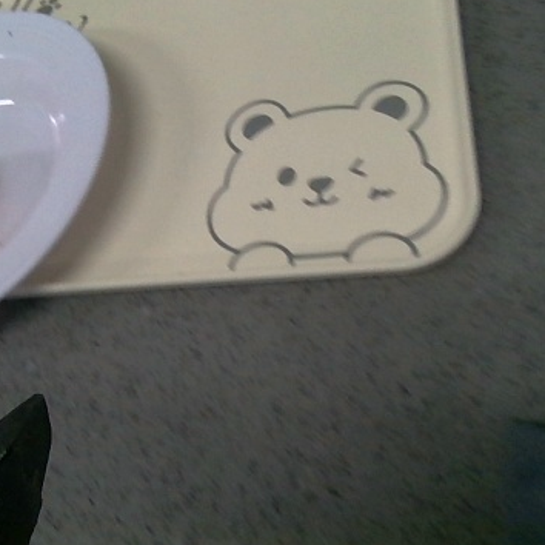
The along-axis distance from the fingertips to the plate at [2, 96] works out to 32.8 centimetres.
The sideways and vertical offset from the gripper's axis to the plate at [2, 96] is 16.3 centimetres to the left and 3.0 centimetres down.
